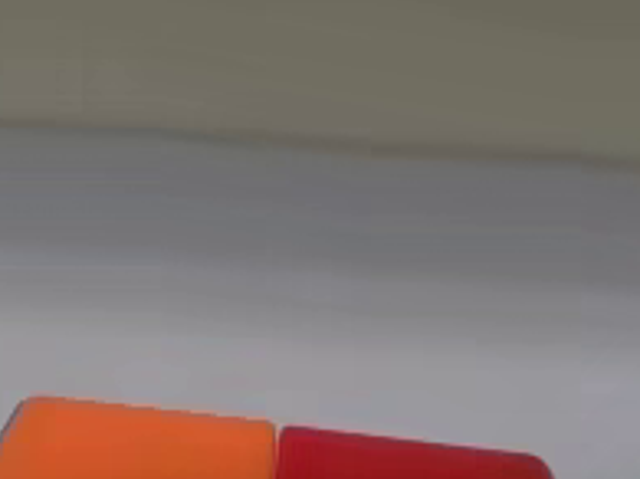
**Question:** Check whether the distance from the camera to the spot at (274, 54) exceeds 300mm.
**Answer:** Nope.

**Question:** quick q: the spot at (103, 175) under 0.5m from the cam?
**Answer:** Yep.

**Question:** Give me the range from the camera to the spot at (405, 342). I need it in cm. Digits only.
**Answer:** 19.3

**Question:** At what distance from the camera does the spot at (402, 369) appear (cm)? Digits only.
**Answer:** 18.7

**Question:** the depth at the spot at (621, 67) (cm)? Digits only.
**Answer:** 23.8

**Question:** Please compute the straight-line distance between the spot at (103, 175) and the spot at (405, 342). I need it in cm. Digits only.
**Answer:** 7.4

